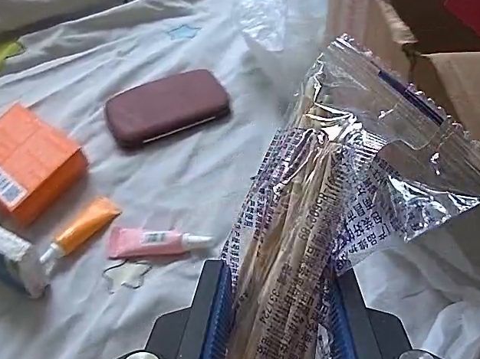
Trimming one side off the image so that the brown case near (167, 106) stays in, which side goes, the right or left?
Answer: right
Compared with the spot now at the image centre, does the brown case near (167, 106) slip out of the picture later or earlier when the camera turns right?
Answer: earlier
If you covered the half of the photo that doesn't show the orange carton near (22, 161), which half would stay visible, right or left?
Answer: left
